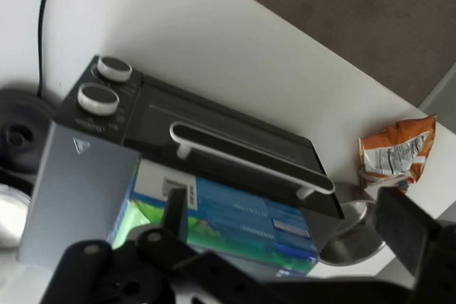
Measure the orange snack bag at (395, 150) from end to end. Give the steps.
Real size ≈ 11.3 cm
Edges: (359, 154), (431, 147)
Size in pixels = √((431 - 359)² + (154 - 147)²) = 72 px
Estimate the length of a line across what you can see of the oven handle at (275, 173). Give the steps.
Real size ≈ 19.2 cm
Edges: (171, 136), (332, 193)
Size in pixels = √((332 - 171)² + (193 - 136)²) = 171 px
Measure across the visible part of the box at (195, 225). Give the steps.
Real size ≈ 19.4 cm
Edges: (124, 202), (314, 264)
Size in pixels = √((314 - 124)² + (264 - 202)²) = 200 px
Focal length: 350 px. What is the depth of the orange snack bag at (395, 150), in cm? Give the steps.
Depth = focal length × real size / size in pixels = 350 × 11.3 / 72 = 54.9 cm
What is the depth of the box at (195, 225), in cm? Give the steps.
Depth = focal length × real size / size in pixels = 350 × 19.4 / 200 = 33.9 cm
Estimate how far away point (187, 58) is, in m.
0.508
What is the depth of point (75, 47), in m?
0.489
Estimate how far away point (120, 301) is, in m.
0.114
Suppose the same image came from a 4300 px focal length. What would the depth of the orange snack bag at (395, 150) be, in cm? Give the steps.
Depth = focal length × real size / size in pixels = 4300 × 11.3 / 72 = 674.9 cm
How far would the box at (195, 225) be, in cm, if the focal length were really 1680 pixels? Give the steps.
Depth = focal length × real size / size in pixels = 1680 × 19.4 / 200 = 163.0 cm
